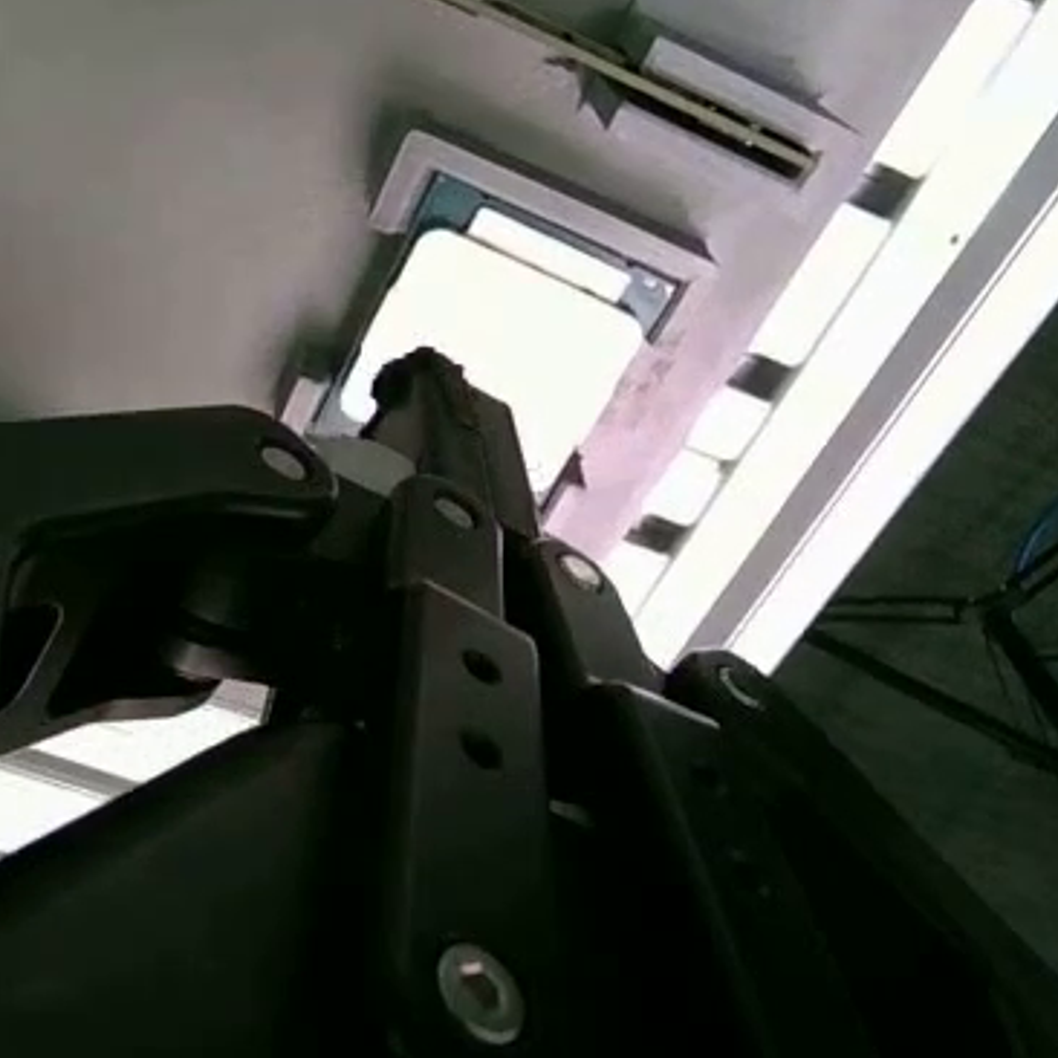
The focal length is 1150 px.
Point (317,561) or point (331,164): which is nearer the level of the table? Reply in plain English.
It's point (331,164).
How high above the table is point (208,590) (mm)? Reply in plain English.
It's 111mm up.
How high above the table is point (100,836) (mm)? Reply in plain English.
Its height is 149mm.
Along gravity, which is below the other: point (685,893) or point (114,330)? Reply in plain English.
It's point (114,330).
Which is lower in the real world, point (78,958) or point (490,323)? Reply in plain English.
It's point (490,323).
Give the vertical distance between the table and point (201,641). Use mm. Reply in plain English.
Its height is 113mm.
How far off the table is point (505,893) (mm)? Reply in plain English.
It's 151mm up.
